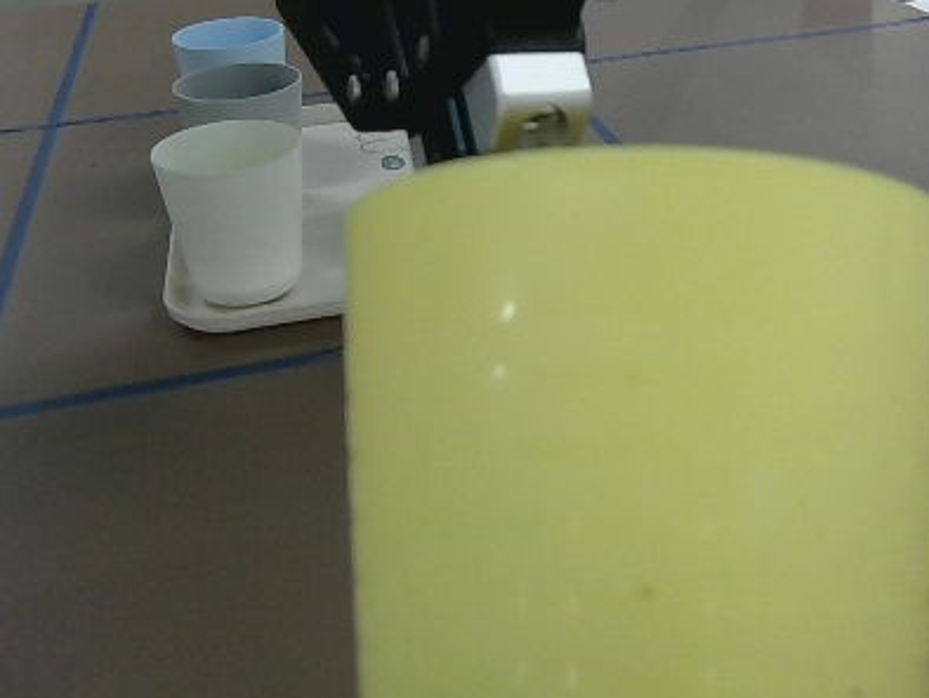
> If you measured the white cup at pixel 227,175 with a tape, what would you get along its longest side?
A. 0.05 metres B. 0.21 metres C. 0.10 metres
C.
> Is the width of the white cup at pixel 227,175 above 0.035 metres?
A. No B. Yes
B.
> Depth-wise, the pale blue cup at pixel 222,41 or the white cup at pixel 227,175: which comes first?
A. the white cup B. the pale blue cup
A.
